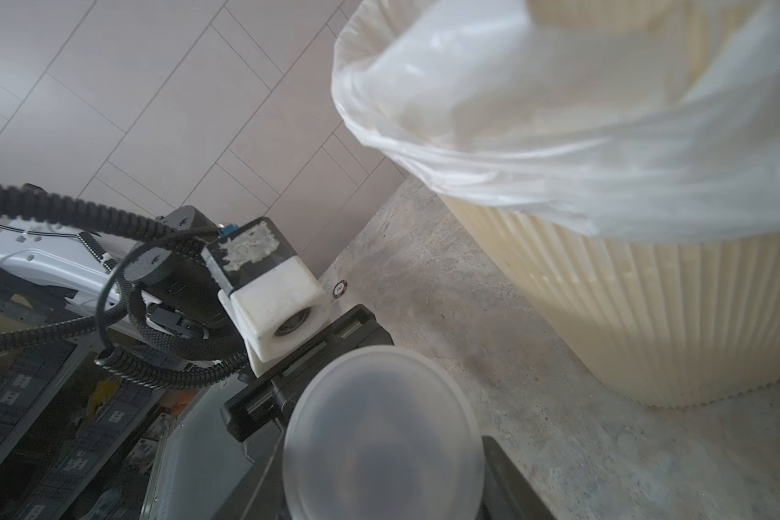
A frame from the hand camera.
To aim the TCP right at the cream ribbed bin near <689, 324>, is that up or down in the image? Up
How much distance separates the camera from the cream ribbed bin near <689, 324>? Approximately 133 mm
Compute the lateral displacement of the cream ribbed bin near <689, 324> from the center of the fingertips. 131 mm right
